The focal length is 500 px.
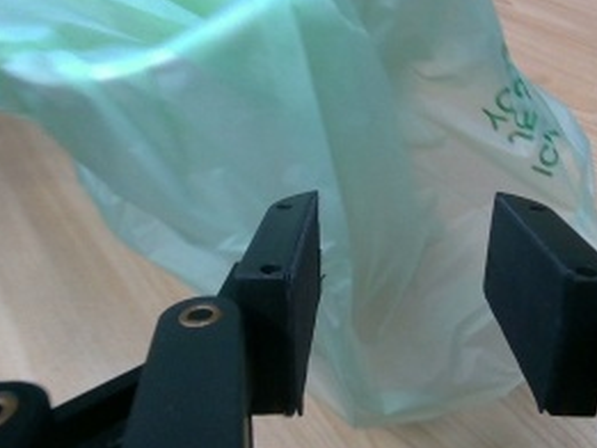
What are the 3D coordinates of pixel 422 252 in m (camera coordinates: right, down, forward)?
(0.040, 0.009, 0.158)

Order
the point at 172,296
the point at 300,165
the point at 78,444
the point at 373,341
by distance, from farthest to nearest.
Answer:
the point at 172,296, the point at 373,341, the point at 300,165, the point at 78,444

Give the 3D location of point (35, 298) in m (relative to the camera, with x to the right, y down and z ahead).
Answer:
(-0.142, 0.040, 0.289)

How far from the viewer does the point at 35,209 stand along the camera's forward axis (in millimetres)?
334

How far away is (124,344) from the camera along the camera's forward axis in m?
0.257

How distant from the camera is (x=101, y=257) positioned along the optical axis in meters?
0.295

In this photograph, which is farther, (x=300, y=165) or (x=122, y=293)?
(x=122, y=293)

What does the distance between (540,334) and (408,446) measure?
0.455ft

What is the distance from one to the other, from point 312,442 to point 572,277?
0.535 feet

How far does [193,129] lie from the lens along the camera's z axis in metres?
0.111

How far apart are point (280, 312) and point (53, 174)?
0.323 metres

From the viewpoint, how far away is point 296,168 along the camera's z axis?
0.125 m

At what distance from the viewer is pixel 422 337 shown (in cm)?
16.1

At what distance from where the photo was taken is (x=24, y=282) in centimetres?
29.8

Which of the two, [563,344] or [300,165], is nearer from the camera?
[563,344]

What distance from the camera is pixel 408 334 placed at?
0.526ft

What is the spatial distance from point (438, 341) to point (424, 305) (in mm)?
13

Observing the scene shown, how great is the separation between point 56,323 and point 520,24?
1.151 ft

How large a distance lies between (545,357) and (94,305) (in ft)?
0.817

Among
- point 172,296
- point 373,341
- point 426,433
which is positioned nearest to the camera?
point 373,341

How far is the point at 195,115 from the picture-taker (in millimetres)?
108

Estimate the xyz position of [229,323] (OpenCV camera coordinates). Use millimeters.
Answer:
(-9, 14, 70)

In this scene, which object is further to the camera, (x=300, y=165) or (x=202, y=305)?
(x=300, y=165)
